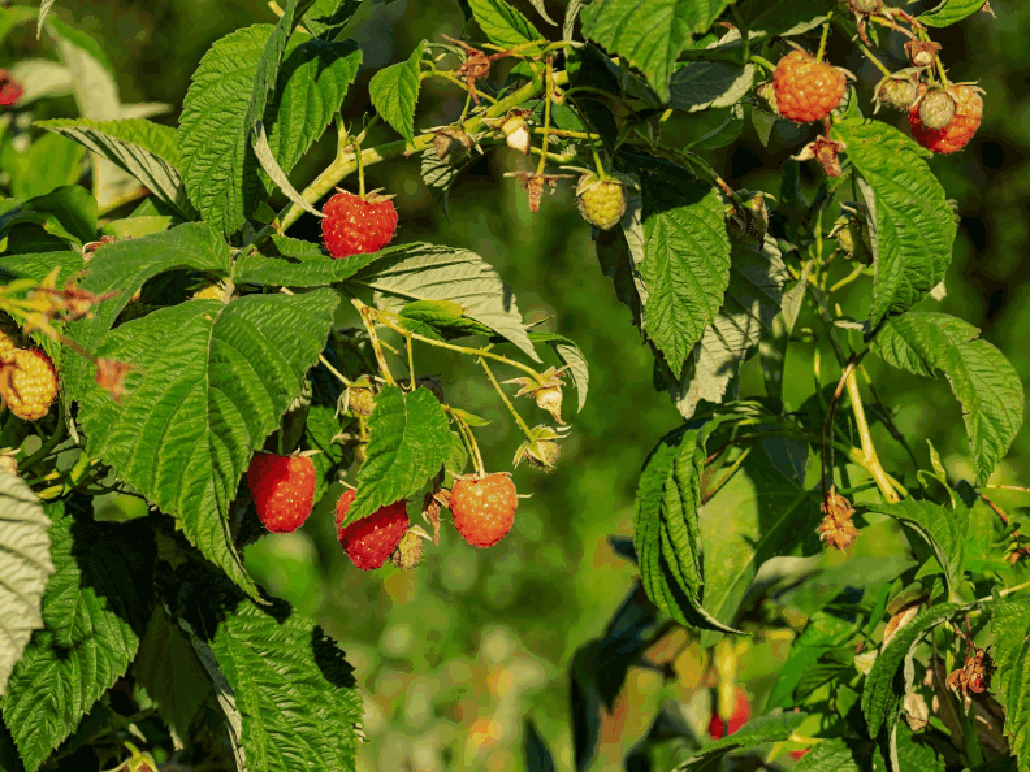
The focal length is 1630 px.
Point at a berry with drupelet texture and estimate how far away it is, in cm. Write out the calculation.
Location: (282, 490)
Edge pixels: (275, 454), (289, 532)
Apparent size = sqrt((289 - 275)**2 + (532 - 454)**2) = 79 px
Physical size ~ 2.0 cm
Depth = focal length * physical size / apparent size = 1630 * 2.0 / 79 = 41.3 cm
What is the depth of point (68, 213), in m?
0.453
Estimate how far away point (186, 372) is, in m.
0.375
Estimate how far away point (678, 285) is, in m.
0.421
